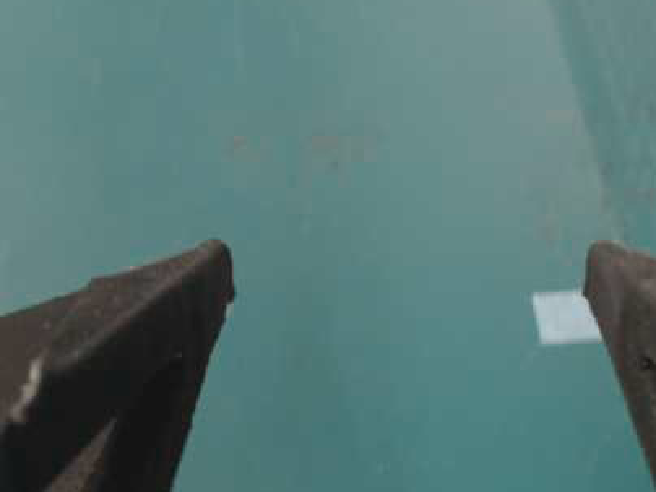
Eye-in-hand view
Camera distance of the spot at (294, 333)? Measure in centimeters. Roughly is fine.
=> 32
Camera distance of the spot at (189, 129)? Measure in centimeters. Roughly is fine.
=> 38
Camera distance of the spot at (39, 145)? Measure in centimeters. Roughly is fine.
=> 37
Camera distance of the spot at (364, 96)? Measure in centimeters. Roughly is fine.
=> 39
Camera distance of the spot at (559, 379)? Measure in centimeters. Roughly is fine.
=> 31
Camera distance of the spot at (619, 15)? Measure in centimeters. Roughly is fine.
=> 42
